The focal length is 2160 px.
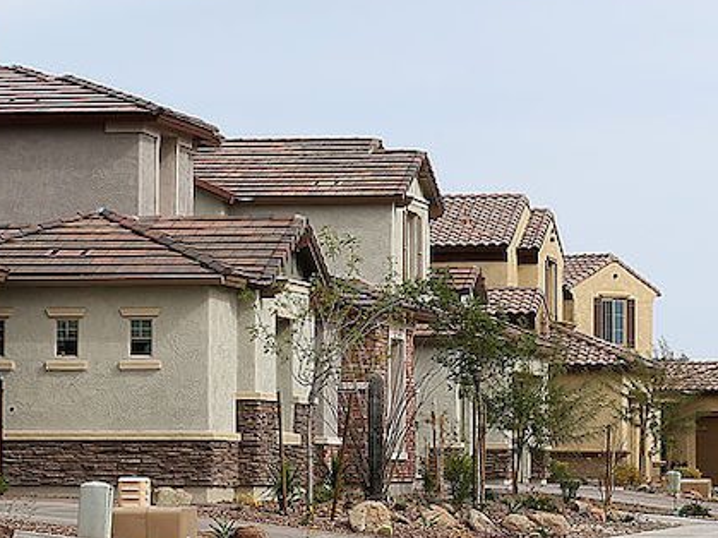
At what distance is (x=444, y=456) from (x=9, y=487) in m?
14.6

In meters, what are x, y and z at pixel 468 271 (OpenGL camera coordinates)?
(2.85, -0.07, -56.18)

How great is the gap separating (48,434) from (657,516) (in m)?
14.6

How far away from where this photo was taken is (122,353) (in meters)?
38.1

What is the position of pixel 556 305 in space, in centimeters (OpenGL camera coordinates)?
(626, -117, -6865)

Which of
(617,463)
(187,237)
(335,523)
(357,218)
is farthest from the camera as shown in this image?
(617,463)

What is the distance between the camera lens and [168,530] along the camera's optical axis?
27.5 metres

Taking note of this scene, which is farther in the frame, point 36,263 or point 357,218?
point 357,218

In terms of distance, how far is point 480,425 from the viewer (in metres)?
40.2

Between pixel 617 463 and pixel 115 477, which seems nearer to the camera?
pixel 115 477

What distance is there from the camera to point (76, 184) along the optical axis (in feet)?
141

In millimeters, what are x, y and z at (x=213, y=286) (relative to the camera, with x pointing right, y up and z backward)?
(-2547, -315, -37897)

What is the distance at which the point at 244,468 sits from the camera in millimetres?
39110

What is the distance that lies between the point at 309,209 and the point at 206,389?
1564 cm

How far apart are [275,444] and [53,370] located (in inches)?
175

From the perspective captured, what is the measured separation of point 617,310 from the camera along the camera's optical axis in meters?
76.0

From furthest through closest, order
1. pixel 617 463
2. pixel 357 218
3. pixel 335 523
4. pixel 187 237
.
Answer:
pixel 617 463 > pixel 357 218 > pixel 187 237 > pixel 335 523

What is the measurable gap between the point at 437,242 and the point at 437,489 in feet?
74.3

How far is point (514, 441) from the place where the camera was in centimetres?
4386

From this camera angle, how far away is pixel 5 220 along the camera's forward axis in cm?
4310

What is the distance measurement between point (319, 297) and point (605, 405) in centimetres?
2153

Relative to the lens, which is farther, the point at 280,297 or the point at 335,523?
the point at 280,297

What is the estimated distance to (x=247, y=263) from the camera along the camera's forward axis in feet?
128
